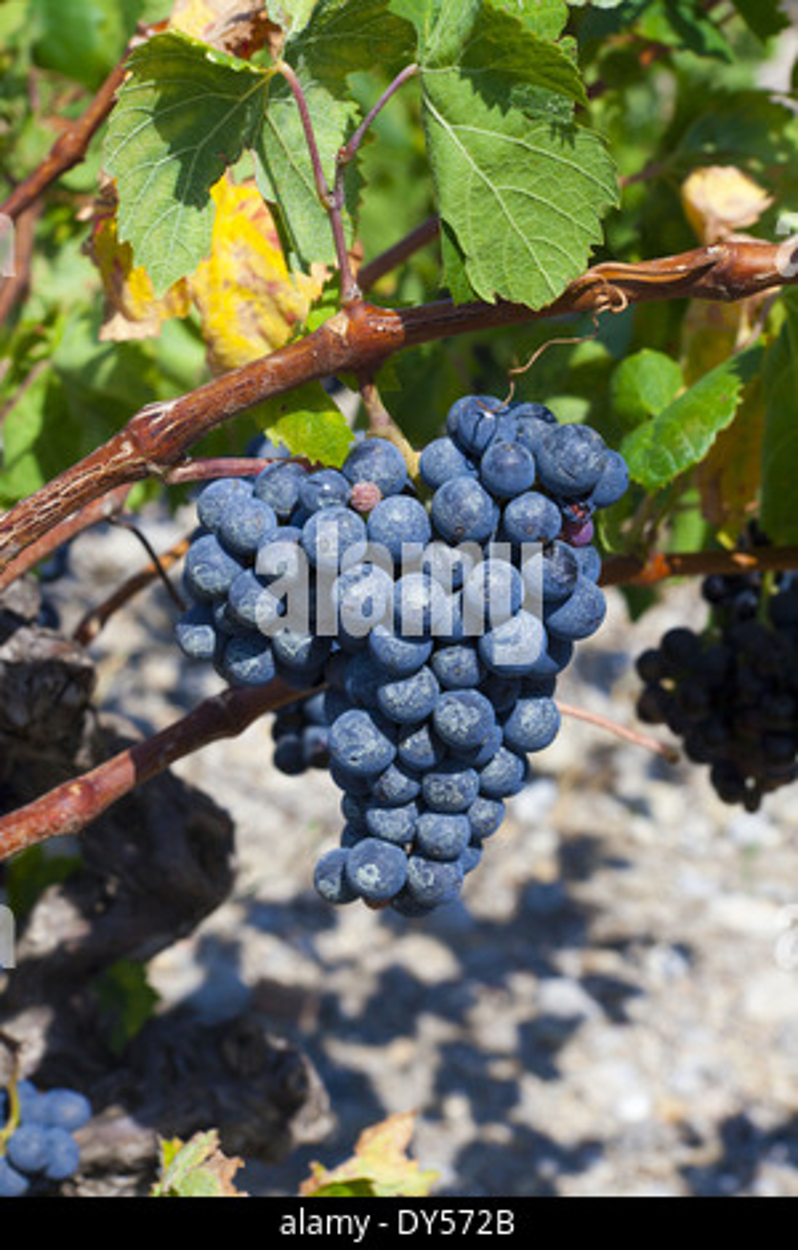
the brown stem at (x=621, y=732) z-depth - 58 centimeters.
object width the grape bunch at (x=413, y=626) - 12 centimeters.
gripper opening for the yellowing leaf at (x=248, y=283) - 5 centimeters.
